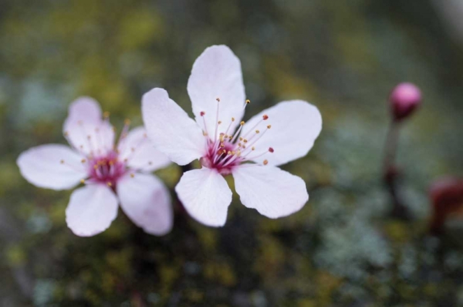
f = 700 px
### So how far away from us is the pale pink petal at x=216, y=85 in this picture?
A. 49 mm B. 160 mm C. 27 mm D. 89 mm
D

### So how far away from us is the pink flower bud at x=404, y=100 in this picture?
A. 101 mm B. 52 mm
A

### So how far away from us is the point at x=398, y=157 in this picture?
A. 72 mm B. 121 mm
B

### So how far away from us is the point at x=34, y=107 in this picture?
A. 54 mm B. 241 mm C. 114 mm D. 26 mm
C

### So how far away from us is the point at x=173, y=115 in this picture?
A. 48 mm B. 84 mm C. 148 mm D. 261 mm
B

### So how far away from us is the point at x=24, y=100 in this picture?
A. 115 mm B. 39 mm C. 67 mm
A

